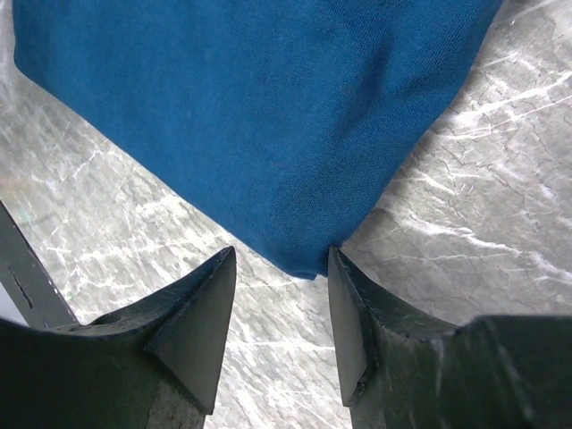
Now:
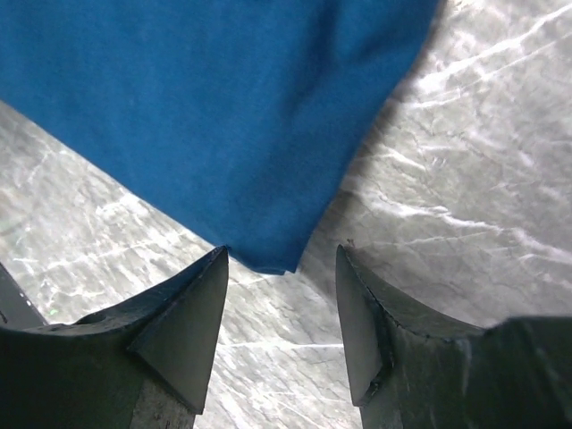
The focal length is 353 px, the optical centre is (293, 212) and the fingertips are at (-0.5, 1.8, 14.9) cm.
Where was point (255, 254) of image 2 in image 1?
[291, 259]
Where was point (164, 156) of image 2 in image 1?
[216, 165]
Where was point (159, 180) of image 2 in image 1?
[207, 186]
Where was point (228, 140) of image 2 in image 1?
[279, 156]
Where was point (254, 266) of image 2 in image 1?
[288, 270]
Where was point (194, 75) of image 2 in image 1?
[253, 97]
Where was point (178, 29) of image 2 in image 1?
[243, 56]
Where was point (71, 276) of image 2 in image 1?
[103, 268]
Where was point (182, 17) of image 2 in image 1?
[249, 47]
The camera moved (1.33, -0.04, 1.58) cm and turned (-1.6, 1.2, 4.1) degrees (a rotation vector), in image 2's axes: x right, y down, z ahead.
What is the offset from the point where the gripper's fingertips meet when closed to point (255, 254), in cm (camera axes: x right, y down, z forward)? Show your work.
In image 1: (291, 259)
Lens distortion: small
Corrected for the turn = (291, 259) rotated by (1.6, -1.2, -4.1) degrees = (287, 249)
Parallax in x = 287 - 255 = 32 px
Pixels from centre = 287 - 293 = -6 px
Depth = (focal length · move right - pixels from centre · move ahead) / parallax = (353 · 1.33 - (-6) · 1.58) / 32 = (469.49 - (-9.48)) / 32 = 478.97 / 32 = 15.0 cm
Right of the camera = (x - centre x) · depth / focal length = (255 - 293) · 15.0 / 353 = -1.6 cm
Down from the camera = (y - centre y) · depth / focal length = (254 - 212) · 15.0 / 353 = 1.8 cm
From the fingertips = (right, down, depth) - fingertips = (-1.6, 1.8, 15.0) - (-0.5, 1.8, 14.9) = (-1.1, 0.0, 0.1) cm
Would the fingertips close on that exact spot? yes
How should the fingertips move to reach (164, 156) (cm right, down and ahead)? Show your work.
In image 1: (216, 165)
Lens distortion: small
Corrected for the turn = (216, 165) rotated by (1.6, -1.2, -4.1) degrees = (204, 161)
Parallax in x = 204 - 164 = 40 px
Pixels from centre = 204 - 293 = -89 px
Depth = (focal length · move right - pixels from centre · move ahead) / parallax = (353 · 1.33 - (-89) · 1.58) / 40 = (469.49 - (-140.62)) / 40 = 610.11 / 40 = 15.3 cm
Right of the camera = (x - centre x) · depth / focal length = (164 - 293) · 15.3 / 353 = -5.6 cm
Down from the camera = (y - centre y) · depth / focal length = (156 - 212) · 15.3 / 353 = -2.4 cm
From the fingertips = (right, down, depth) - fingertips = (-5.6, -2.4, 15.3) - (-0.5, 1.8, 14.9) = (-5.1, -4.2, 0.4) cm
Would the fingertips close on that exact spot? no
